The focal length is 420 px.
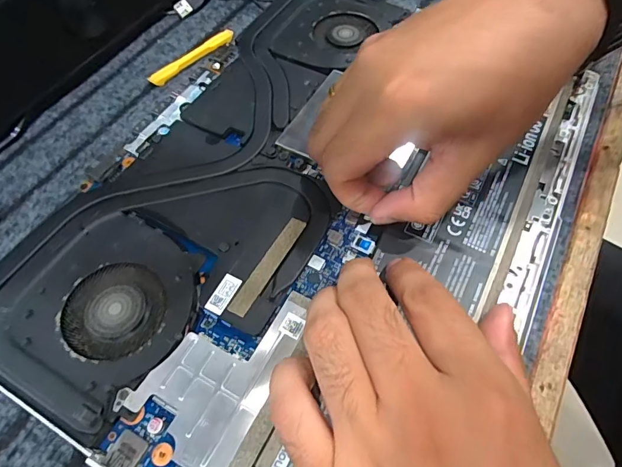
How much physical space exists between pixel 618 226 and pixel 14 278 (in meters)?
1.466

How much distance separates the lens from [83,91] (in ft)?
1.030

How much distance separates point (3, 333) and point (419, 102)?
0.693 ft

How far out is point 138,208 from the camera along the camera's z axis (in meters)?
0.230

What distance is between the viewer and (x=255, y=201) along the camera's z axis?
0.762 ft

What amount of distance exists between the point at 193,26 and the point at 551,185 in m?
0.304

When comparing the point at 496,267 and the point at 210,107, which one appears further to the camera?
the point at 210,107

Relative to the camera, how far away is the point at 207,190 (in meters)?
0.236

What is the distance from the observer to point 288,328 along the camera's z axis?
19.6cm

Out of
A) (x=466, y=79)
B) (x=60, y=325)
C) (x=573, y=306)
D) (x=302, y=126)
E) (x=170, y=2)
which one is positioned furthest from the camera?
(x=170, y=2)

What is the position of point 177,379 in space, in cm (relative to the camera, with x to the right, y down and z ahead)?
(-5.8, 6.4, 18.3)

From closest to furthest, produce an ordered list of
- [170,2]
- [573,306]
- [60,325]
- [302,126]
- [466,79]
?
1. [466,79]
2. [60,325]
3. [573,306]
4. [302,126]
5. [170,2]

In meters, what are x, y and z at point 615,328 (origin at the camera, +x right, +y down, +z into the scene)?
(0.336, 0.104, 0.460)

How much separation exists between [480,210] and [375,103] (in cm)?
9.9

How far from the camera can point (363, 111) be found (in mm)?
175

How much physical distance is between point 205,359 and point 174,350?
0.049ft

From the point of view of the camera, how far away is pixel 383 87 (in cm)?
16.5

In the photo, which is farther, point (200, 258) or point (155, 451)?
point (200, 258)

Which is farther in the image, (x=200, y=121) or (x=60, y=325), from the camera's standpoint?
(x=200, y=121)

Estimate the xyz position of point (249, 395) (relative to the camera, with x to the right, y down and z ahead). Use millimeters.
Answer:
(-26, 70, 180)

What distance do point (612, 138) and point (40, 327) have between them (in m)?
0.365

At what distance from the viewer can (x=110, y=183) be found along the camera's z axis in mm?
240

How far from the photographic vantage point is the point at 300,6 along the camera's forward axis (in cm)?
32.7
